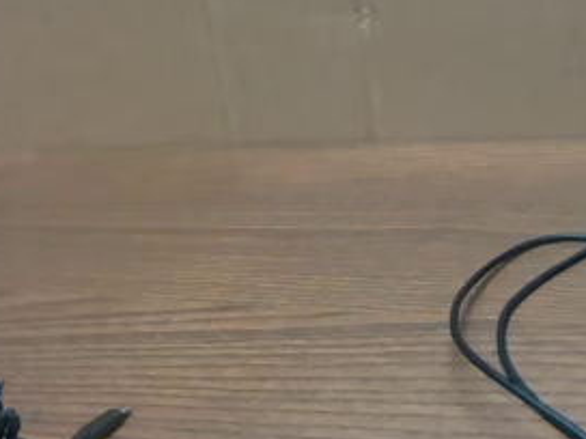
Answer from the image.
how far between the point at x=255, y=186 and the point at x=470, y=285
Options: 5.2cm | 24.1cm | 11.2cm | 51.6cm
24.1cm
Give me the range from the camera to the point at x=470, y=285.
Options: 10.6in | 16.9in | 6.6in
16.9in
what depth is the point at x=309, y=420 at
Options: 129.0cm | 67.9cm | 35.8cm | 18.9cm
35.8cm
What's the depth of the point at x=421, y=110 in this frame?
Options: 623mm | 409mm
623mm
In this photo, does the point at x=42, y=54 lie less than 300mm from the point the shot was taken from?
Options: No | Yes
No
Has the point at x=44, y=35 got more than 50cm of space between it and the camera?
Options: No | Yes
Yes
